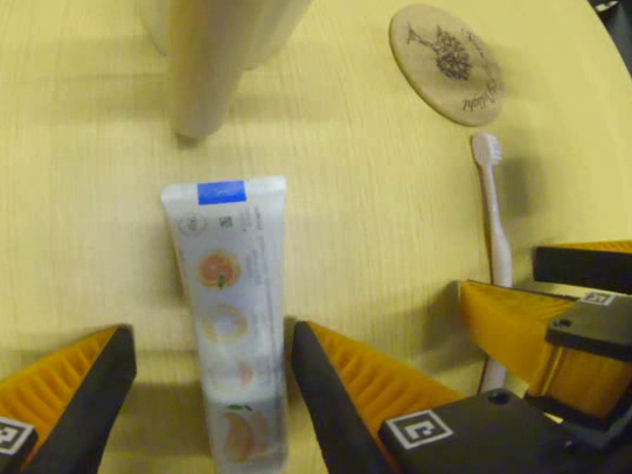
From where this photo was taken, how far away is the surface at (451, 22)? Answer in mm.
227 mm
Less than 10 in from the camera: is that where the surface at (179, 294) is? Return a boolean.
True
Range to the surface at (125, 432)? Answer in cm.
14.7 cm
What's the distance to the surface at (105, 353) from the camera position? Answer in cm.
12.1 cm
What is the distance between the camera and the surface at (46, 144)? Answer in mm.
134 mm
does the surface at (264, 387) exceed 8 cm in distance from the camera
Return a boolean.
True
